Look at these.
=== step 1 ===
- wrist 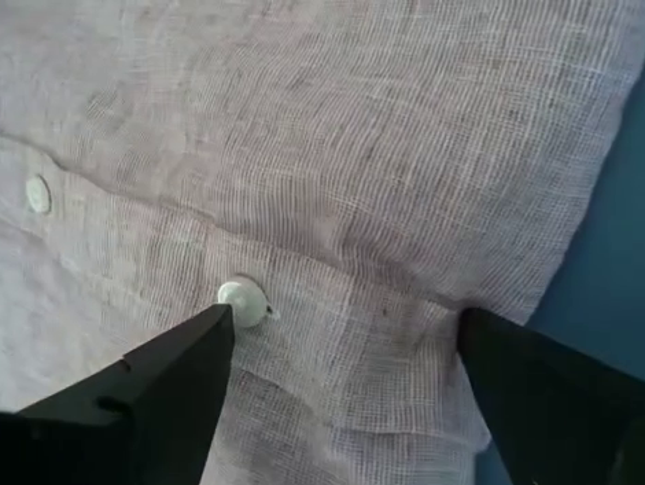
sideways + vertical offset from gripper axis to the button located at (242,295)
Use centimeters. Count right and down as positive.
-2.7, -0.4

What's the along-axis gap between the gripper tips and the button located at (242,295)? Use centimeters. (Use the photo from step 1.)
0.8

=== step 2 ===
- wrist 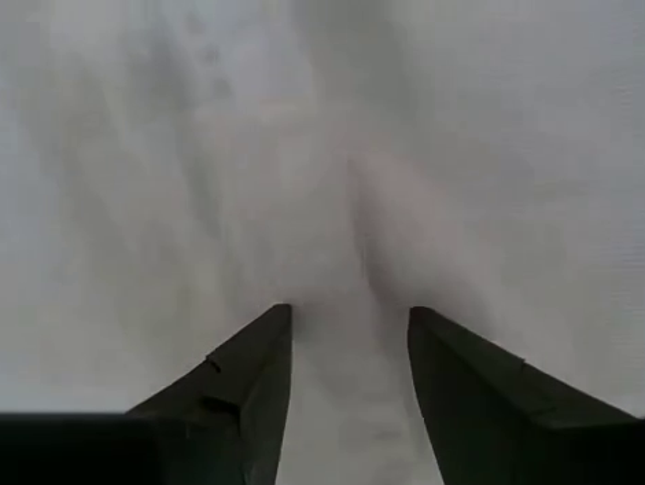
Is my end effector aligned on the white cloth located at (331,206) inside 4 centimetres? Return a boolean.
true

